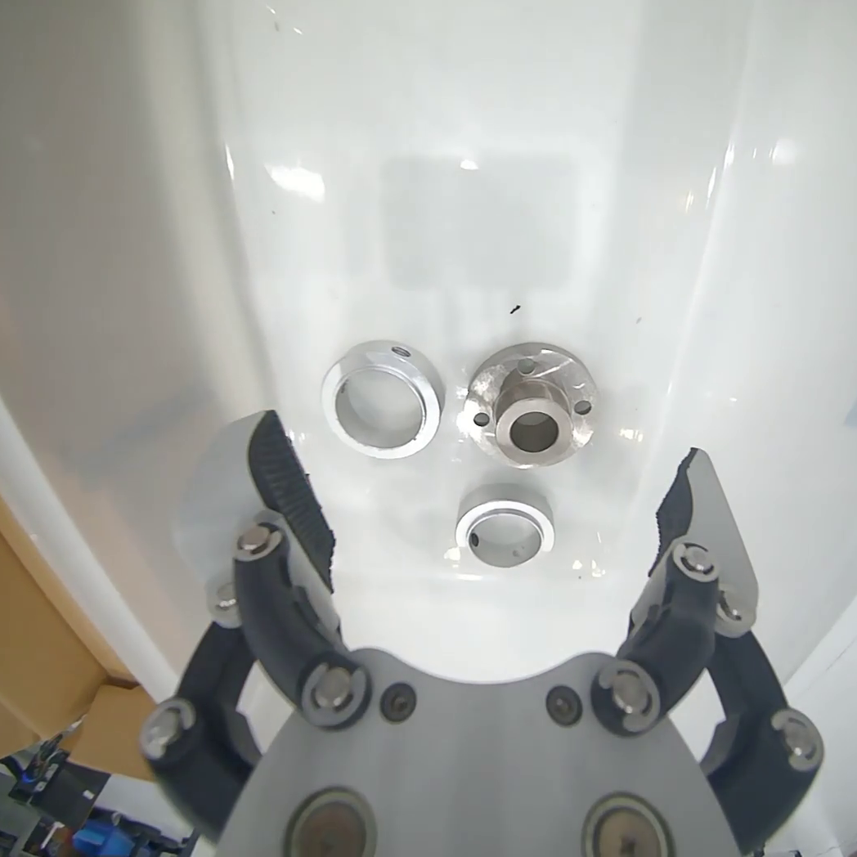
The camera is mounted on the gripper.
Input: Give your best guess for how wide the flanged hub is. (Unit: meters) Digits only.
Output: 0.06
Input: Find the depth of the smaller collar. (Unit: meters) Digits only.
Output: 0.19
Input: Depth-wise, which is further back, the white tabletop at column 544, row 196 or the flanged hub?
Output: flanged hub
